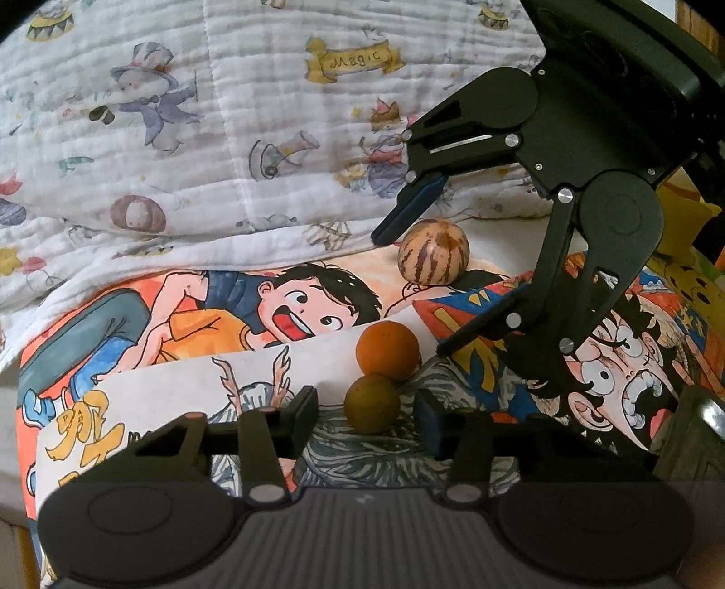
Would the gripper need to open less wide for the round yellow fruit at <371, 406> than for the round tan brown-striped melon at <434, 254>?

yes

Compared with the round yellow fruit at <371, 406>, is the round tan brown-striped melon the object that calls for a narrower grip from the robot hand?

no

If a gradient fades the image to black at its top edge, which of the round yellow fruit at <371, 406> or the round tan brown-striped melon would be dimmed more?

the round tan brown-striped melon

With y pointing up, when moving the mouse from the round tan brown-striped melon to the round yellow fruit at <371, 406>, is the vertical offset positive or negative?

negative

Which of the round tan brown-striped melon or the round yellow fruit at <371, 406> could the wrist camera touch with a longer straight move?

the round tan brown-striped melon

